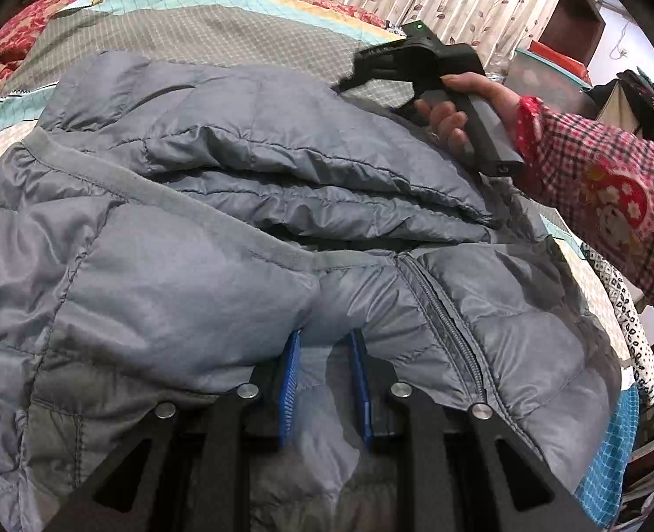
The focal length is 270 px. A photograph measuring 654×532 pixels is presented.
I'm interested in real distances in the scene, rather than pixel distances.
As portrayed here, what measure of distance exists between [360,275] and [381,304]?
0.02 m

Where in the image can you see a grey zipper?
(446, 317)

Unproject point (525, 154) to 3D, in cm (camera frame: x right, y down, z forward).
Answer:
(16.3, -9.2, 16.2)

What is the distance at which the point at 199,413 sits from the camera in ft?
0.22

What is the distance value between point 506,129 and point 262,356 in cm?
24.1

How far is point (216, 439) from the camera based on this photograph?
53 millimetres

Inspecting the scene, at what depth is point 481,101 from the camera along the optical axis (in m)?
0.18

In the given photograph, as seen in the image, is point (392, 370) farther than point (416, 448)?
Yes

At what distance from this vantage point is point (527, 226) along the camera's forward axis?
8.77 inches

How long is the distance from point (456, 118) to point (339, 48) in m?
0.31

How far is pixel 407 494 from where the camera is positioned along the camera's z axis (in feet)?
0.13

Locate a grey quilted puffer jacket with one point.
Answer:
(241, 220)

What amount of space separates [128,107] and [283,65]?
11.77 inches

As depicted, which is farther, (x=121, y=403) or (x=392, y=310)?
(x=392, y=310)

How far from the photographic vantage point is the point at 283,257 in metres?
0.11

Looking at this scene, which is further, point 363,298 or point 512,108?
point 512,108

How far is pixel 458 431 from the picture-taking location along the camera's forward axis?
0.06 m

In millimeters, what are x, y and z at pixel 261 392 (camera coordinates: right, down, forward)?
(-20, 39, 74)

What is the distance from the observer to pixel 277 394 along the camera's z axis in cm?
7.6
